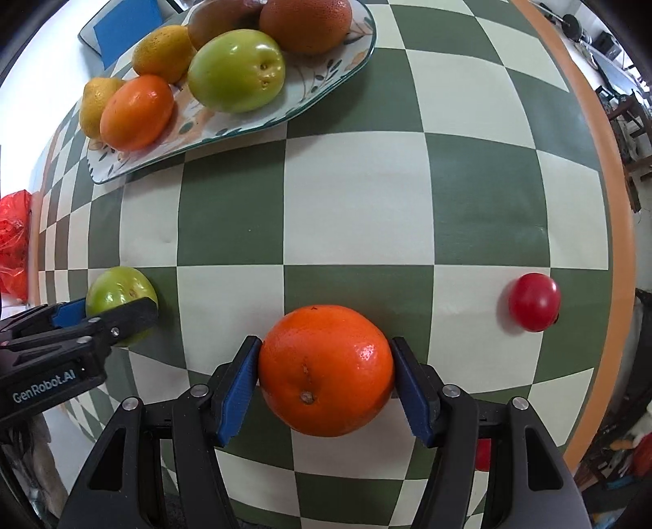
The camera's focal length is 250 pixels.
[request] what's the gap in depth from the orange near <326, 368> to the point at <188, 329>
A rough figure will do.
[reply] 68 millimetres
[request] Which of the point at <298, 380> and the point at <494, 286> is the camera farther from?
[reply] the point at <494, 286>
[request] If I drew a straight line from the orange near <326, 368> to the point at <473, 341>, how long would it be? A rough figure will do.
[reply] 88 millimetres
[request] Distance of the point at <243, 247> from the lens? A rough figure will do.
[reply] 139 millimetres
